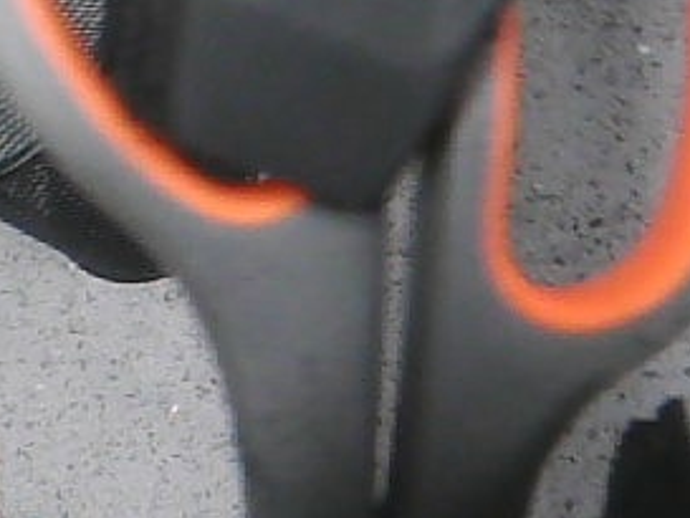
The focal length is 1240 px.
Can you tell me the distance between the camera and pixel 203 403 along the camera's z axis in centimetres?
38.4

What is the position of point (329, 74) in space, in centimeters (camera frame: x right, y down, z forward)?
(-0.1, -1.6, 10.5)

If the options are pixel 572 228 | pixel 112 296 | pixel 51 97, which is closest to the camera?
pixel 51 97

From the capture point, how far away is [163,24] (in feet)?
0.355

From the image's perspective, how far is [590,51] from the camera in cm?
37.4

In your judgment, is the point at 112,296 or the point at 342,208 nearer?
the point at 342,208

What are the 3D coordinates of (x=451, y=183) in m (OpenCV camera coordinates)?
(0.009, -0.007, 0.111)

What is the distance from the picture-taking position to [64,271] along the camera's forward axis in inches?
16.44

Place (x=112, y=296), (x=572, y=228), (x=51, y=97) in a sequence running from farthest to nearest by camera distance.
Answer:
(x=112, y=296) > (x=572, y=228) > (x=51, y=97)

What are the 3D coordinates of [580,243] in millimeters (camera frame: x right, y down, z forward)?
(67, -5, 358)

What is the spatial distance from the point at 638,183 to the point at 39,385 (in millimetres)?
199

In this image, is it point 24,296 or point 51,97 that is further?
point 24,296

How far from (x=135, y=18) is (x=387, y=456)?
0.052 meters

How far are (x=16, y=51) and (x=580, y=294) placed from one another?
0.053 metres

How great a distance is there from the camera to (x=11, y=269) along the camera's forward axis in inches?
16.75

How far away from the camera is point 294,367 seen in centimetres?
11.3

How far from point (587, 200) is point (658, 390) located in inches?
2.28

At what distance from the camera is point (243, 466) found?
4.68 inches

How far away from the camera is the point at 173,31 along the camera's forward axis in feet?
0.349

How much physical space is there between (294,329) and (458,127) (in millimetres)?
23

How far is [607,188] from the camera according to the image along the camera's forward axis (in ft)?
1.181

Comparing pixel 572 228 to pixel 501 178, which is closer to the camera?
pixel 501 178
